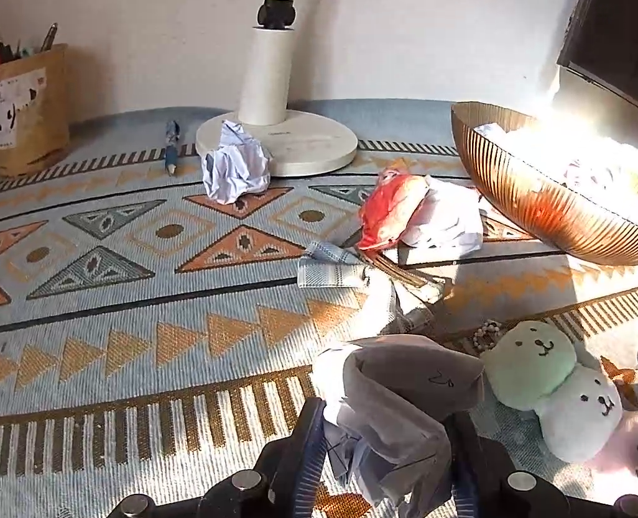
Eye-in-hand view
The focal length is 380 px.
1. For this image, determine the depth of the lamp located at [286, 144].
Estimated at 13.1 inches.
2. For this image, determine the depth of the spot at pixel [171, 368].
Estimated at 6.3 inches.
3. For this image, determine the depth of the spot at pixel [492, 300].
Estimated at 8.7 inches.
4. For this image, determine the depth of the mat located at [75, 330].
Estimated at 6.6 inches.
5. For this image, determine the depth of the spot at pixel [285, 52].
Estimated at 13.0 inches.
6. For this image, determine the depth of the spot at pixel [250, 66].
Estimated at 13.2 inches.
